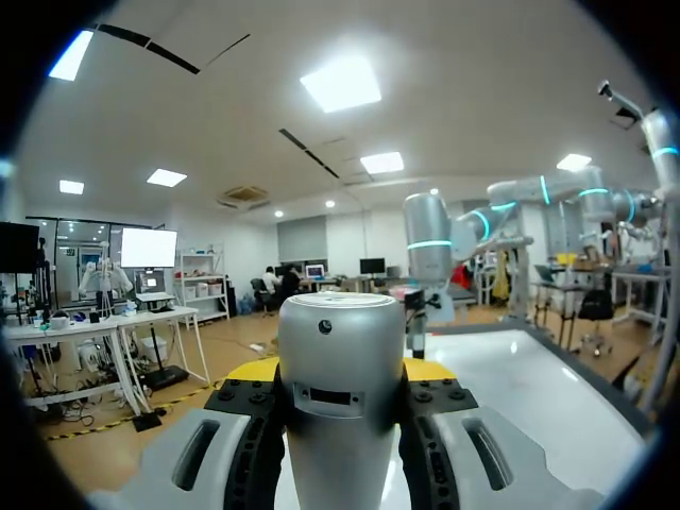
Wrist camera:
The camera sees the point at (431, 219) at a depth of 0.4 m.
The camera sees the point at (209, 380) at a depth of 1.6 m.
The camera sees the point at (469, 156) at a depth of 2.9 m.
The camera sees the point at (180, 281) at a depth of 3.5 m.
The camera sees the point at (204, 164) at a depth of 2.6 m.
The camera sees the point at (374, 160) at a depth of 3.2 m.
The distance from the camera to the point at (342, 114) comes out to 2.0 m.
